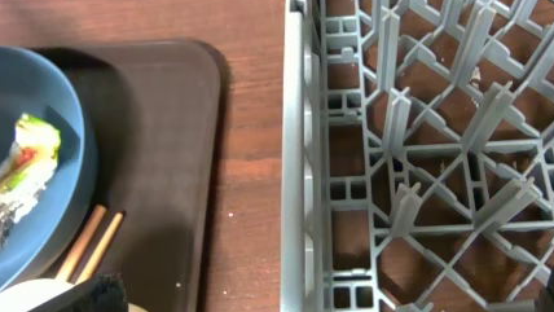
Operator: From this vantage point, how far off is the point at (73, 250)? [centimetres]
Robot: Maybe 31.0 cm.
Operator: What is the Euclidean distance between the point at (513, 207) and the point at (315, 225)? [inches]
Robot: About 4.1 in, straight-line.
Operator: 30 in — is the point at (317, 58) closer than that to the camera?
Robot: Yep
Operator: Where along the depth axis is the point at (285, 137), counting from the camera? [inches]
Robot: Roughly 7.9 in from the viewpoint.
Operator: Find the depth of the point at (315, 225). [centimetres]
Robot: That's 22.0 cm.
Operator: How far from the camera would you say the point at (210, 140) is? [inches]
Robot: About 12.7 in from the camera.
